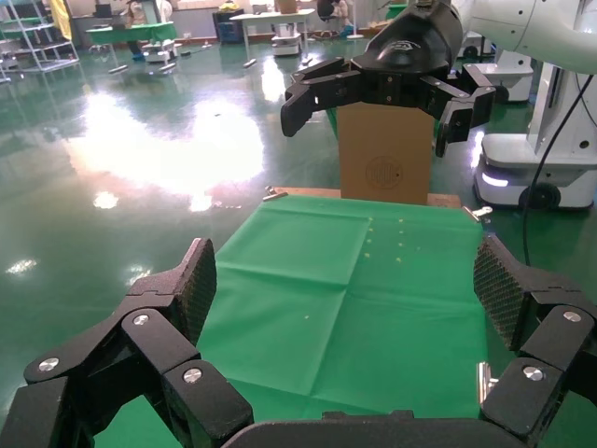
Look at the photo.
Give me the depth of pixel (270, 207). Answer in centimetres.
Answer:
112.7 centimetres
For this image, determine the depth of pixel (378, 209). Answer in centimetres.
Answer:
112.5 centimetres
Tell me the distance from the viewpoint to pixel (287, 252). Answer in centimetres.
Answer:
95.8 centimetres
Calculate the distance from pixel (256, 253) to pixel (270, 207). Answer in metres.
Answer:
0.209 metres
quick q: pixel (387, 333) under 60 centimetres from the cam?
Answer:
no
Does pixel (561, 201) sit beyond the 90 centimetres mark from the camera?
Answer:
yes
